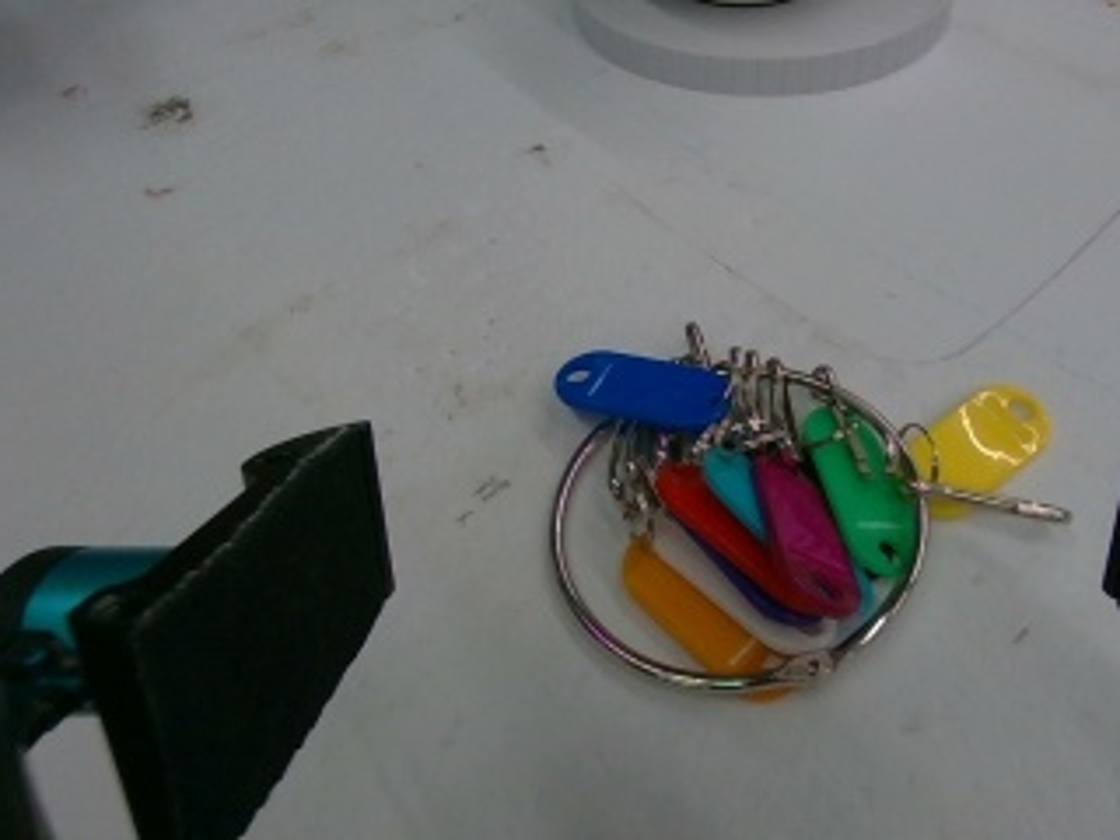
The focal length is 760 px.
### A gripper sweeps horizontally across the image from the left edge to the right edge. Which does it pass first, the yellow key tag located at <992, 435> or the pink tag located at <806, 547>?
the pink tag

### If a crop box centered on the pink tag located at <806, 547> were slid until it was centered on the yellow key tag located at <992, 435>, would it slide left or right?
right

